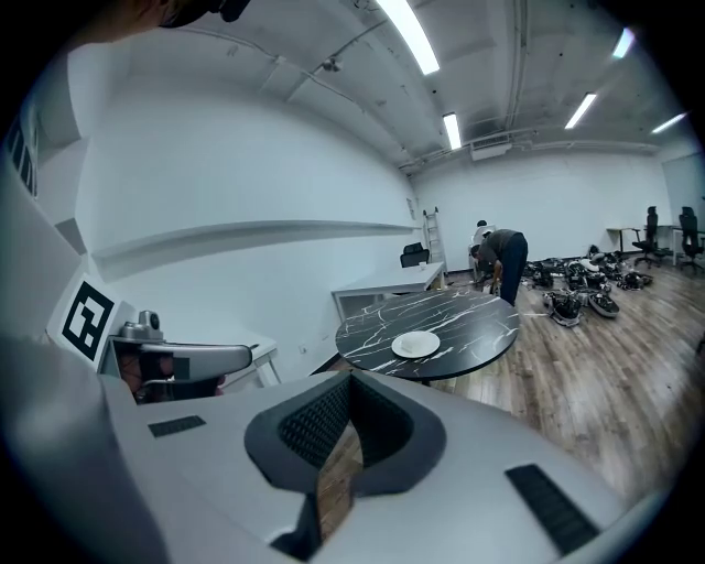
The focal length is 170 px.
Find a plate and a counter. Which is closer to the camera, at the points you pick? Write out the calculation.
Plate: at (414, 344), depth ≈ 48.8 cm
Counter: at (464, 313), depth ≈ 61.9 cm
Comparison: 48.8 < 61.9
Answer: plate
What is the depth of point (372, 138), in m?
2.477
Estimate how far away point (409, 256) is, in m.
2.694
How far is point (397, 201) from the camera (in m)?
3.245
